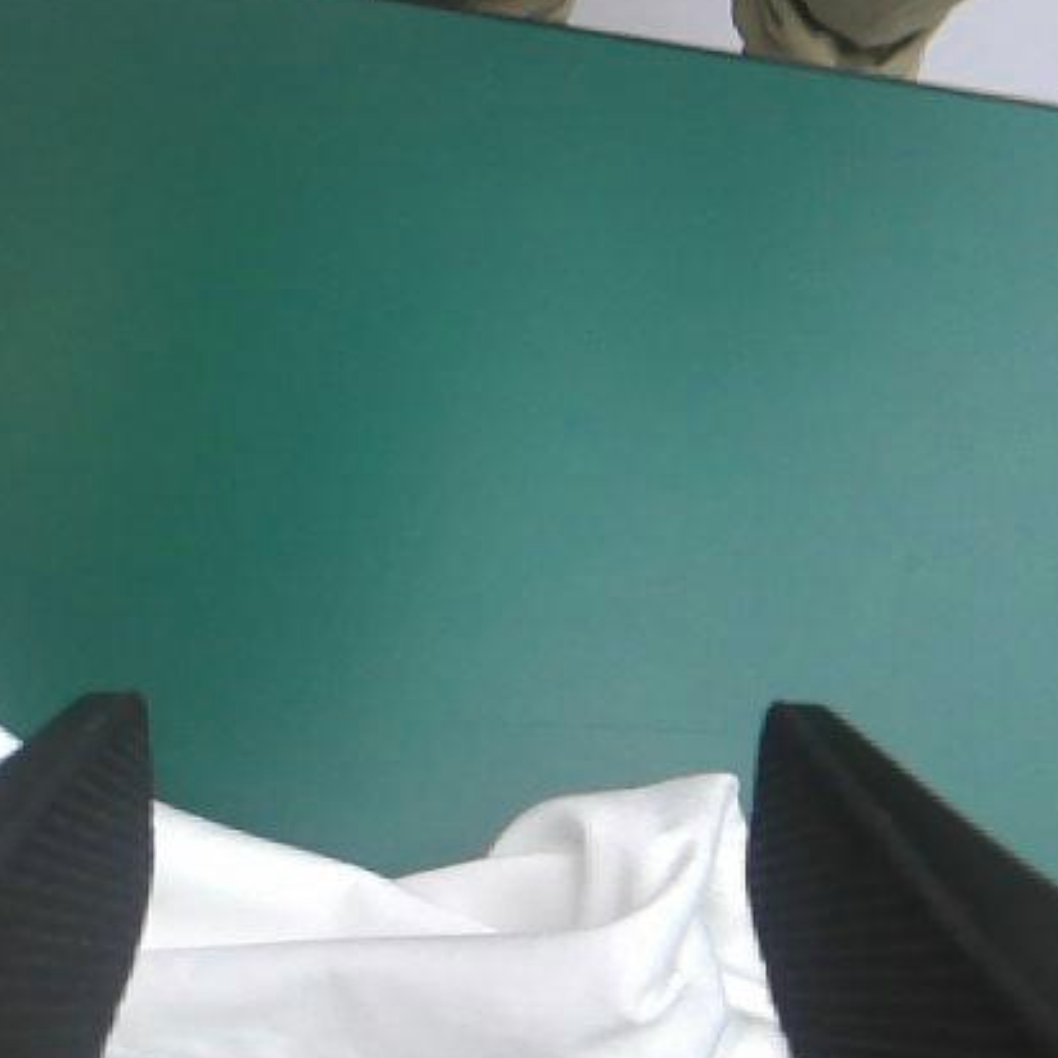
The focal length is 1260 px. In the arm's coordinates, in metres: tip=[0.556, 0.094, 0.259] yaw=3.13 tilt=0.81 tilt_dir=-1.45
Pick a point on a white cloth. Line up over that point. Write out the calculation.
White cloth: pixel (562, 982)
Where the gripper would land: (545, 937)
Offset right in the picture ≈ 0.004 m
Offset up in the picture ≈ -0.010 m
Picture right, in the arm's axes = (cos(yaw), sin(yaw)) = (cos(3.13), sin(3.13)) = (-1.000, 0.012)
Picture up, in the arm's axes = (-sin(yaw), cos(yaw)) = (-0.012, -1.000)
Move = offset right * picture right + offset up * picture up = 0.004 * (-1.000, 0.012) + (-0.010) * (-0.012, -1.000) = (-0.004, 0.010) m
New position = tip + move = (0.556, 0.094) + (-0.004, 0.010) = (0.552, 0.104) m
Distance to move = sqrt((-0.004)^2 + 0.010^2) = 0.011 m
Lined up to begin with (within 0.02 m)? 0.011 < 0.02, so yes
